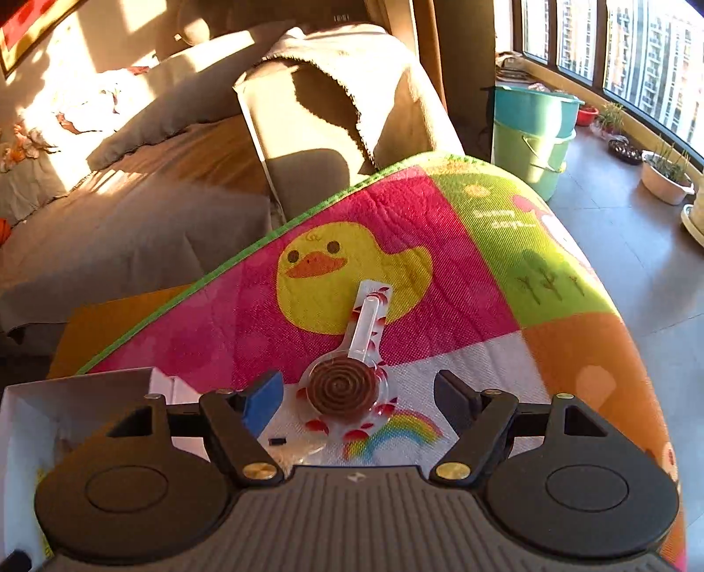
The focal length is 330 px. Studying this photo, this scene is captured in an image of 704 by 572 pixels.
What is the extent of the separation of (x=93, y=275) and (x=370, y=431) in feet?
2.390

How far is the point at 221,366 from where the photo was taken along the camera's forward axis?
0.705ft

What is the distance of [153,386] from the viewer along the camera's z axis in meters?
0.133

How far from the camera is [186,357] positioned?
22.4cm

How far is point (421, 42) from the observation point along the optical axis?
1.902 ft

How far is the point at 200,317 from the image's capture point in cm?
24.7

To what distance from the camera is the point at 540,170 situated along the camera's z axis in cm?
97.4

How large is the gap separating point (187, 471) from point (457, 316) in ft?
0.615

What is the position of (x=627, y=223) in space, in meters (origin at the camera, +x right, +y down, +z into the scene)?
(1.135, -0.315, 0.999)

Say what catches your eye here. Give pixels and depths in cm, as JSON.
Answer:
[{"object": "colourful mat", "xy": [467, 247], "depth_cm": 24.4}, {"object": "wrapped brown spiral lollipop", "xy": [342, 390], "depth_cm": 18.1}]

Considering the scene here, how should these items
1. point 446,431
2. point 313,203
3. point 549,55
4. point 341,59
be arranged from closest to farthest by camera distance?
point 446,431, point 341,59, point 313,203, point 549,55

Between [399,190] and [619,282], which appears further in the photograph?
[619,282]

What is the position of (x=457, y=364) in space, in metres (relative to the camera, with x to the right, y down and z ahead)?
(0.061, 0.039, 0.189)

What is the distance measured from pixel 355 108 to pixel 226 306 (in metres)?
0.312

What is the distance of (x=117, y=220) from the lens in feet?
1.870

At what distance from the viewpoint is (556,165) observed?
960 millimetres

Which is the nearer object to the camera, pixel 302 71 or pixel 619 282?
pixel 302 71

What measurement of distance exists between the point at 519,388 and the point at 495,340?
0.035 metres
